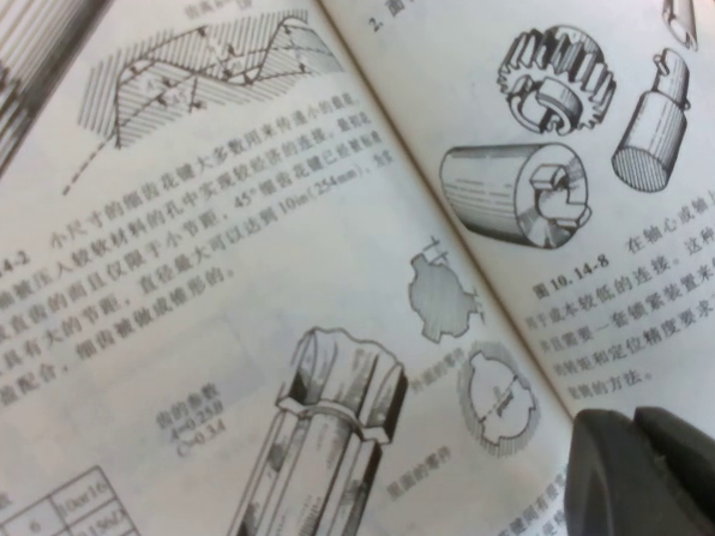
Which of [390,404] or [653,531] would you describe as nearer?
[653,531]

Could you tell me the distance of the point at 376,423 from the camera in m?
0.118

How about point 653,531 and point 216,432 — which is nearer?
point 653,531

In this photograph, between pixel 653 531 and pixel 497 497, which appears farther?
pixel 497 497

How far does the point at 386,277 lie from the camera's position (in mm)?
125

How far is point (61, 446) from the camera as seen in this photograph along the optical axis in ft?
0.343

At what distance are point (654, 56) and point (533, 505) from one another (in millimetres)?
80

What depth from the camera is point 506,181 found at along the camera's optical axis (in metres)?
0.128

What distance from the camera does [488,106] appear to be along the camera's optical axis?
12.8cm

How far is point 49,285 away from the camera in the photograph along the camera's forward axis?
108 millimetres

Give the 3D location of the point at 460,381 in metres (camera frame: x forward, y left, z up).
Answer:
(0.126, -0.018, -0.020)

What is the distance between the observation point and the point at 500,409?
128 mm

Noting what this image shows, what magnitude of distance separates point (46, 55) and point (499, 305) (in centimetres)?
8.7

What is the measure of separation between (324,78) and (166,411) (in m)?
0.065

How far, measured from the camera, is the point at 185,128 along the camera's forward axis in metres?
0.118

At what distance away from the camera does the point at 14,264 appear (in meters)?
0.107

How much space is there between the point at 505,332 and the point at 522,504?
30 millimetres

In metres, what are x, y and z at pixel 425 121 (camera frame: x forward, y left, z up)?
(0.132, -0.012, 0.027)

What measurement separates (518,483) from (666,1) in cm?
8.9

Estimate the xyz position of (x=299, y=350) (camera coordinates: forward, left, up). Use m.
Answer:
(0.116, 0.009, -0.013)

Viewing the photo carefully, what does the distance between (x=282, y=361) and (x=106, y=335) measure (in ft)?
0.089
